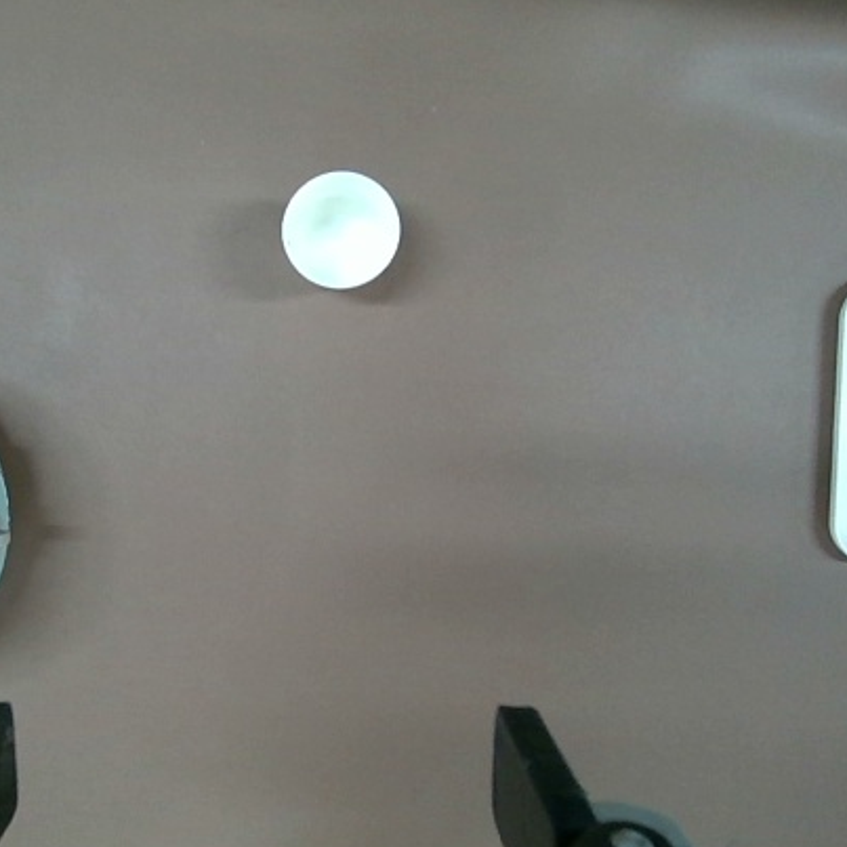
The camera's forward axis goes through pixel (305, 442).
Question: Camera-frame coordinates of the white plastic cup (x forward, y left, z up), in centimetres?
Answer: 57.7, -2.7, 15.5

